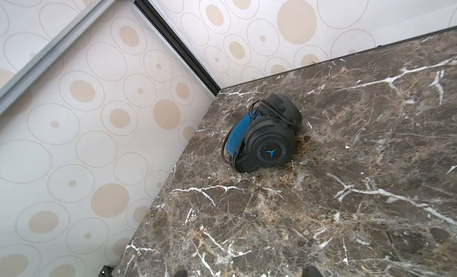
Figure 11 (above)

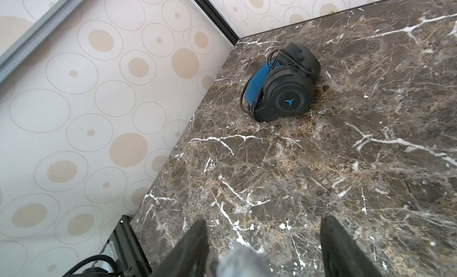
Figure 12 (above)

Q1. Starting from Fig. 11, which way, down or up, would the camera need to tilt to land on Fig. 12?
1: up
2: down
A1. 2

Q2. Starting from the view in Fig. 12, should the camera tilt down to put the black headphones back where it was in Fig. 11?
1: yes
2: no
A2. 2

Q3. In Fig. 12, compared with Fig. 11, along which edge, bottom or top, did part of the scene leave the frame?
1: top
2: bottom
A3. 1

